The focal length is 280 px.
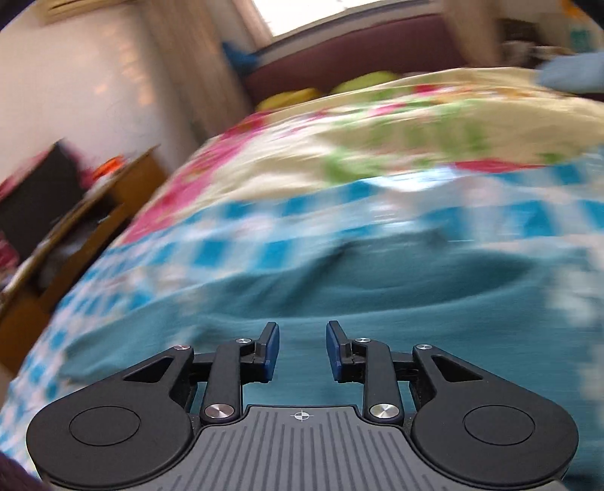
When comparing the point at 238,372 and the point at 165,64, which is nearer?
the point at 238,372

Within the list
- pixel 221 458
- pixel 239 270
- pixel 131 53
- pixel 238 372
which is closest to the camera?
pixel 221 458

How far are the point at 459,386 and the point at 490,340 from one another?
144mm

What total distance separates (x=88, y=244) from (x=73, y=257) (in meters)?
0.092

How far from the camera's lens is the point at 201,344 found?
273mm

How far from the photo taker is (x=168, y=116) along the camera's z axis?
179.7cm

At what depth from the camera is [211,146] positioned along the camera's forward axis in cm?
107.5

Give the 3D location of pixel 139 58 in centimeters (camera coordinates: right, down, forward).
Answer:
(-126.3, -157.5, 146.3)

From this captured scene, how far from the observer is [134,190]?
1162 millimetres

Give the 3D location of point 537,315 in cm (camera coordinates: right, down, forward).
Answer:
(17.6, 4.0, 15.5)

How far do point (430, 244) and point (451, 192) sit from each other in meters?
0.093

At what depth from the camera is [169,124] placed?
5.960 ft

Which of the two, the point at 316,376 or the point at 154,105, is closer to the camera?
the point at 316,376

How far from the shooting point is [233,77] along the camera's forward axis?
174.7 centimetres

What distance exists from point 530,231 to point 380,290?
17.7cm

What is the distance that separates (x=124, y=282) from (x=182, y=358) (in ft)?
1.609

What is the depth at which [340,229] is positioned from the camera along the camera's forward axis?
35.5 centimetres

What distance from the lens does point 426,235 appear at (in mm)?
266

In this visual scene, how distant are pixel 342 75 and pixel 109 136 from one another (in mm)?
1589

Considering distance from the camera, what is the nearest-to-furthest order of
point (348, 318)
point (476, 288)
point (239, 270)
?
1. point (476, 288)
2. point (348, 318)
3. point (239, 270)

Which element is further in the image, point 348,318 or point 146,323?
point 146,323

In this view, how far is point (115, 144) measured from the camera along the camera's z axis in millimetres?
1440

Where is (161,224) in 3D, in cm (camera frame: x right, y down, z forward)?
(-35.8, -9.7, 64.3)
